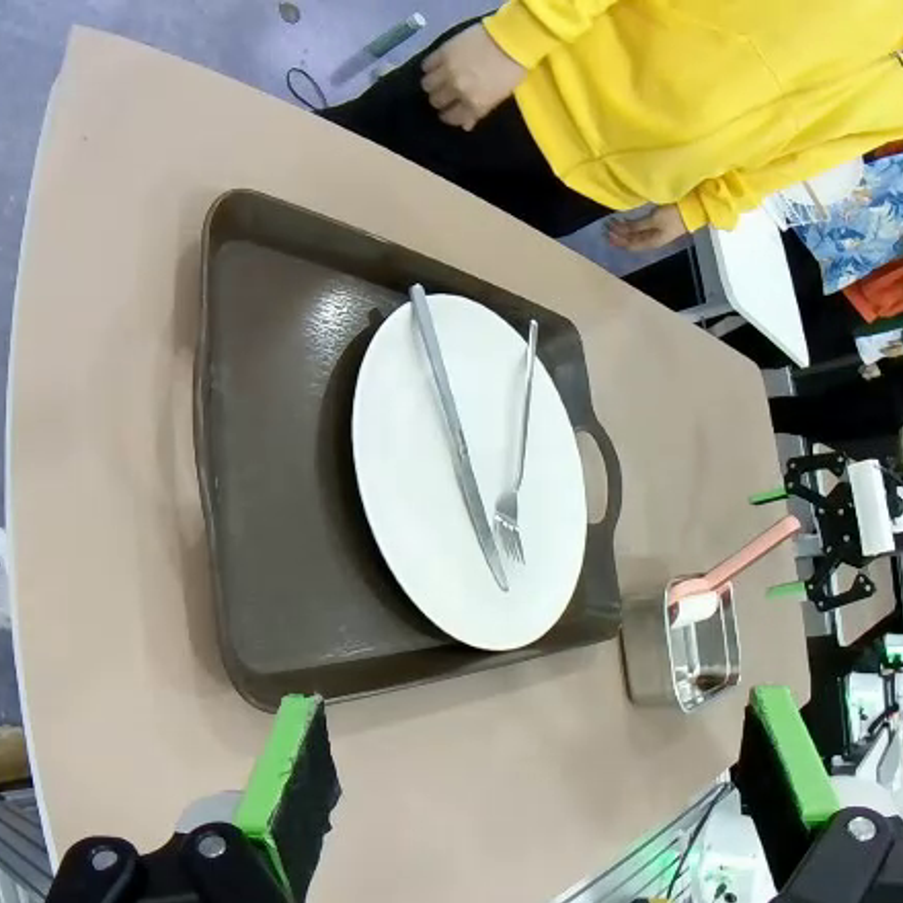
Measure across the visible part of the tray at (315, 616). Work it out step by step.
True size ≈ 28.1 cm
Edge pixels: (379, 239), (435, 678)
Size in the image = √((435 − 379)² + (678 − 239)²) = 443 px
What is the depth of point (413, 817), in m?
0.436
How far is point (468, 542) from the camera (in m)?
0.508
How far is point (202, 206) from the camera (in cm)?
38.2
